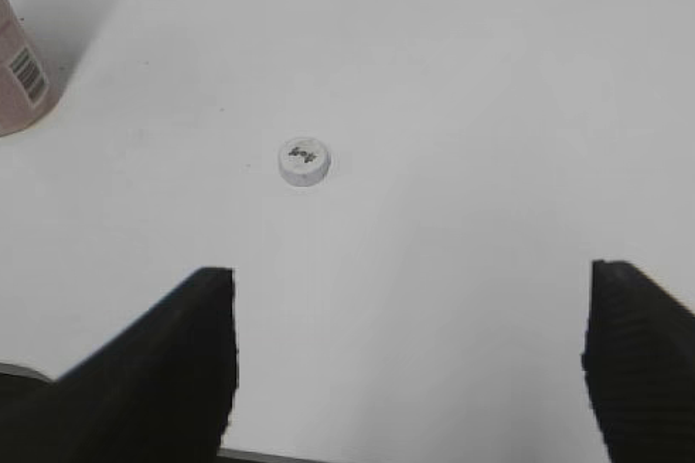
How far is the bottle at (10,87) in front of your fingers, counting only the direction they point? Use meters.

0.290 m

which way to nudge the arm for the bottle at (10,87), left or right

left

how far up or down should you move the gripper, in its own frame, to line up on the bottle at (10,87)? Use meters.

down: 0.049 m

